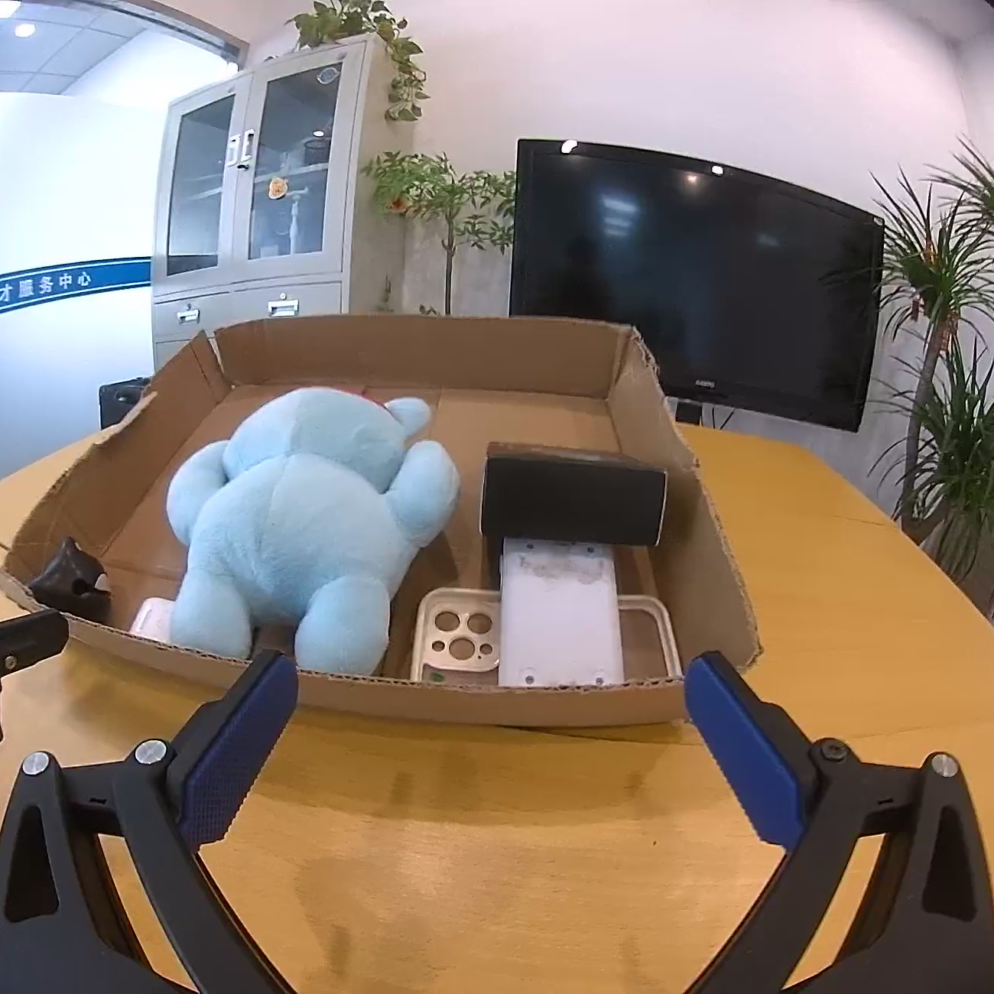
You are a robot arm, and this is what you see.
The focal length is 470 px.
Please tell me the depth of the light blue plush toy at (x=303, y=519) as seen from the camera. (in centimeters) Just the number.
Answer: 22.5
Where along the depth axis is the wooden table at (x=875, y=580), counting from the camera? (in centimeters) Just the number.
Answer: 40.9
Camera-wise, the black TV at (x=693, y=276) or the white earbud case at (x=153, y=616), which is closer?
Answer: white earbud case
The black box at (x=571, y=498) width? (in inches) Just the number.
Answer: 1.9
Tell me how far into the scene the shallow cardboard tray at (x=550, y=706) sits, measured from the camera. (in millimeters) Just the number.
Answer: 195
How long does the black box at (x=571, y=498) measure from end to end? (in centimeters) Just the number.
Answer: 10.4
